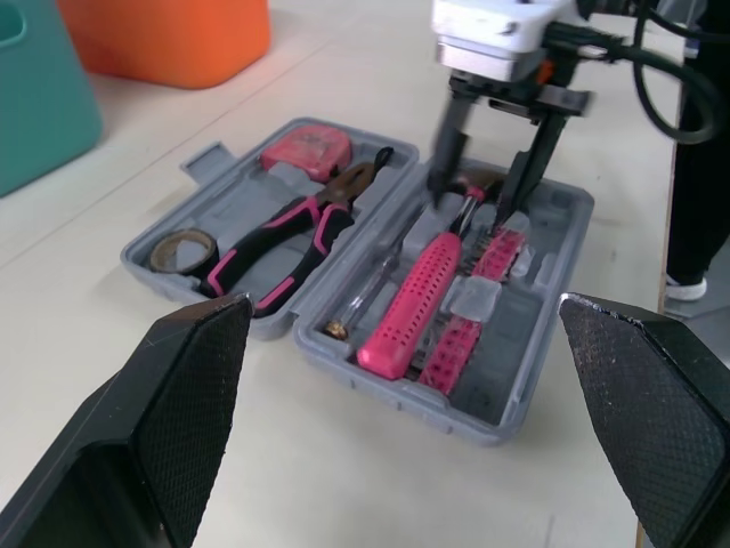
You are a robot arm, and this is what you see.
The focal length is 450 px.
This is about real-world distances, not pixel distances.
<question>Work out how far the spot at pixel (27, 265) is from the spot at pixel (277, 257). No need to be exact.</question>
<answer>Around 17 cm.</answer>
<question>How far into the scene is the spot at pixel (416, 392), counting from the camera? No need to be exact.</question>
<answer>Around 20 cm.</answer>
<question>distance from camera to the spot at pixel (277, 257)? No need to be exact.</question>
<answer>Around 29 cm.</answer>
